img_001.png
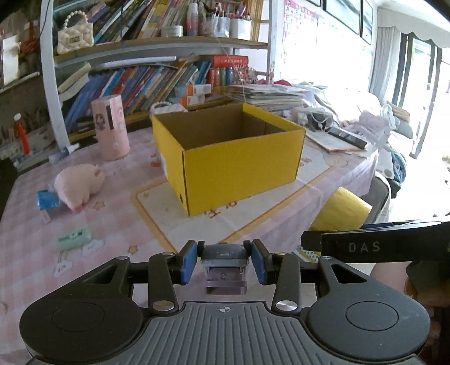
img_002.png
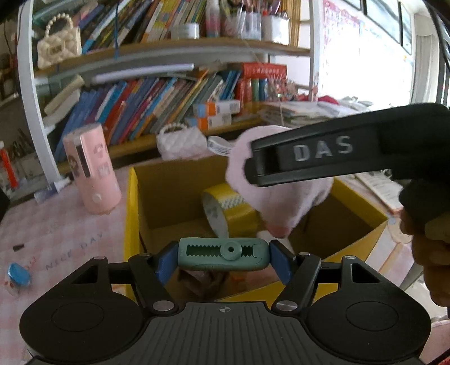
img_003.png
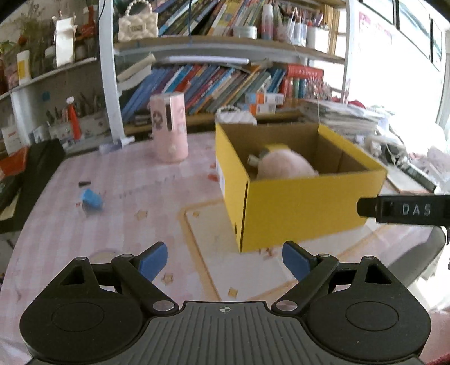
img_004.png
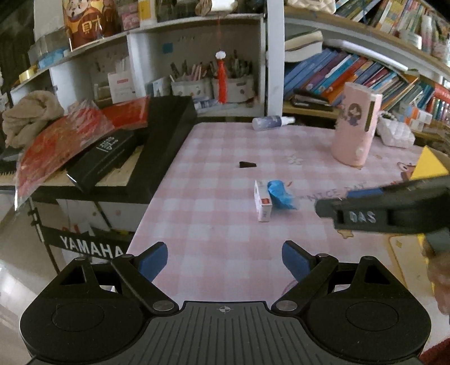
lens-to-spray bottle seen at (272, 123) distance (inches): 20
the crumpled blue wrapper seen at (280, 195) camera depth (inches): 11
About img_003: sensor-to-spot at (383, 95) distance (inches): 49
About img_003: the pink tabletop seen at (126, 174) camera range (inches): 18
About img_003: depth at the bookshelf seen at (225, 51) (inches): 27
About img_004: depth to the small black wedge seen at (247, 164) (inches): 15
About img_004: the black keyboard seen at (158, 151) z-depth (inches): 16
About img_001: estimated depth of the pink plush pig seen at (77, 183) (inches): 13
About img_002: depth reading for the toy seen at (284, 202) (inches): 6
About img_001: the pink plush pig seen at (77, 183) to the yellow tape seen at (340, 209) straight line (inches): 16
